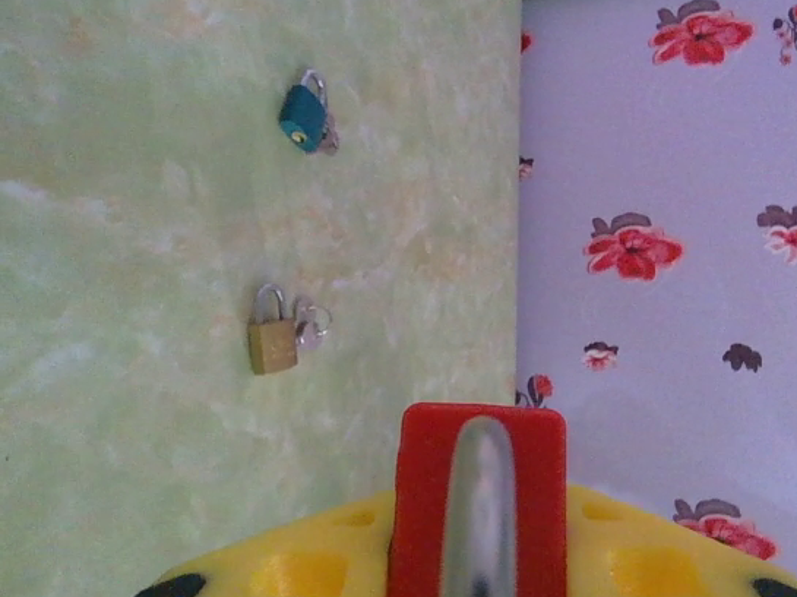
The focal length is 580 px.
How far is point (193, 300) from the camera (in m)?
0.239
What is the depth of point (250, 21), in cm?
27.1
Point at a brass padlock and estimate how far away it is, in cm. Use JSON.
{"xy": [272, 343], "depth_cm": 27.3}
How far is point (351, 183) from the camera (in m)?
0.356
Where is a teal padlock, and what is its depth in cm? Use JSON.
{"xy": [303, 116], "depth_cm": 29.5}
